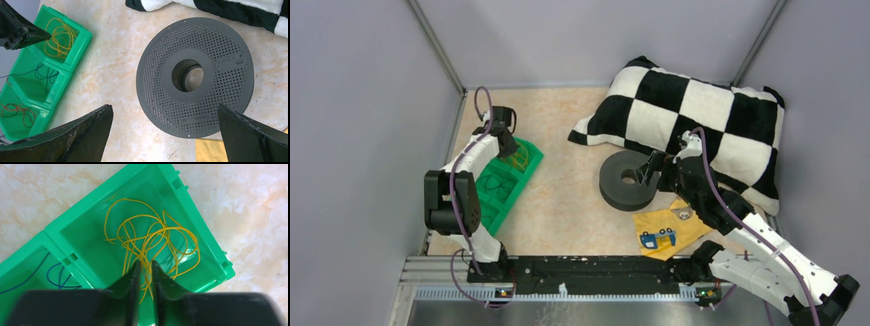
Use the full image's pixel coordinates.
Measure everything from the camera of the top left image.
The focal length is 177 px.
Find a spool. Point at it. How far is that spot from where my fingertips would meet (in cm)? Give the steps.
Where the fingertips would meet: at (164, 107), depth ≈ 14.9 cm
Spool: at (225, 86), depth ≈ 26.2 cm
Ahead = object depth − fingertip depth = 26.2 − 14.9 = 11.3 cm
Right of the fingertips ≈ 8.7 cm
Down from the fingertips ≈ -1.5 cm
Straight-line distance = √(ahead² + right² + down²) = √(11.3² + 8.7² + (-1.5)²) = 14.3 cm
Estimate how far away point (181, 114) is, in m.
0.280
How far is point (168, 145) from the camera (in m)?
0.353
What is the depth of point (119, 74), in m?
0.439
